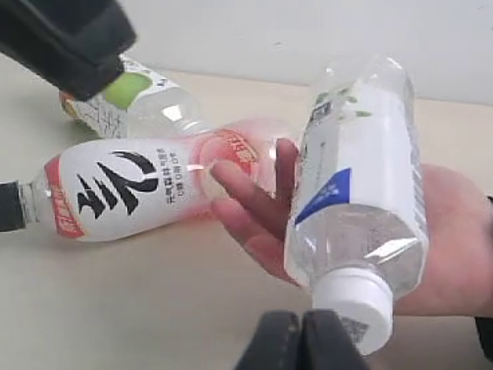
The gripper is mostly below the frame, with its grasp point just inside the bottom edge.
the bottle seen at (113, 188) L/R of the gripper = left
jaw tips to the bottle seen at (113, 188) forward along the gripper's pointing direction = 0.287 meters
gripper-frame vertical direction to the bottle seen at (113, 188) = down
